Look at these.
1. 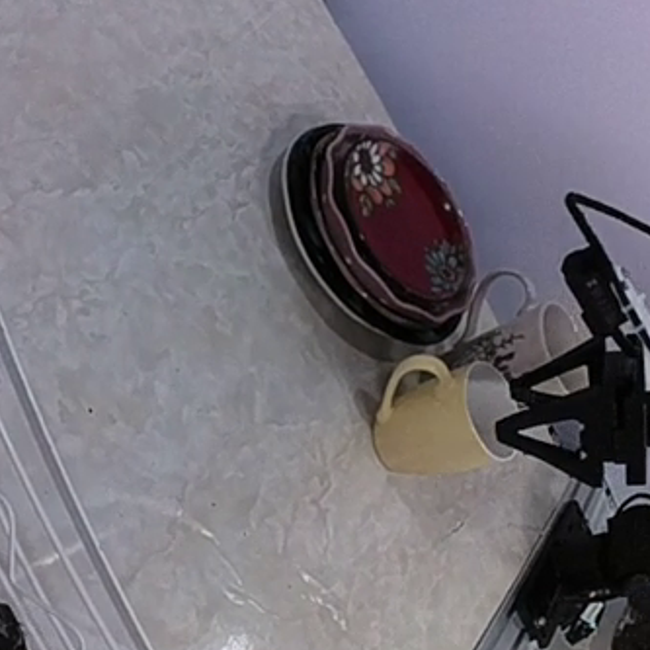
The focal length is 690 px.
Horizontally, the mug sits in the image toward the right.
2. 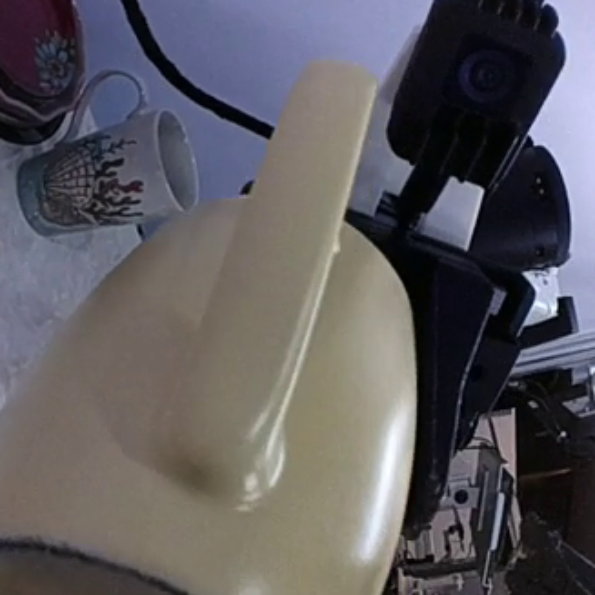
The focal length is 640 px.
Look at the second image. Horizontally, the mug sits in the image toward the left.
